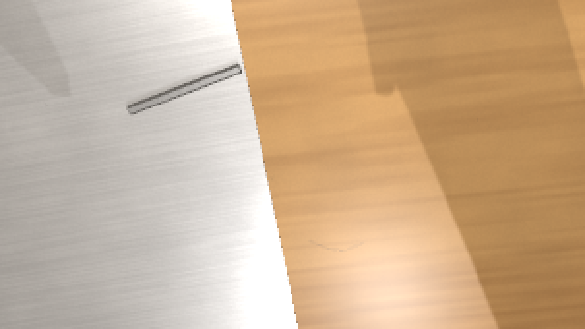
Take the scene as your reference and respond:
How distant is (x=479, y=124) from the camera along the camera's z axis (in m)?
0.221

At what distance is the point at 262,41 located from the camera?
0.692 feet

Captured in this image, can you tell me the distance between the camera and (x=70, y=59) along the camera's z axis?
21.1 cm

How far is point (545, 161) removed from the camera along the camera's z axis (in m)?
0.225

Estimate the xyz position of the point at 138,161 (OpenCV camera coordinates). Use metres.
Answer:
(-0.053, -0.001, 0.223)

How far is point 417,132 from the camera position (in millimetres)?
221

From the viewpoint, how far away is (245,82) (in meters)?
0.214

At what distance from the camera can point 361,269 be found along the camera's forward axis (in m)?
0.239

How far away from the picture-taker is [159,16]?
0.207 meters

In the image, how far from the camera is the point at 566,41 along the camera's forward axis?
0.212 metres
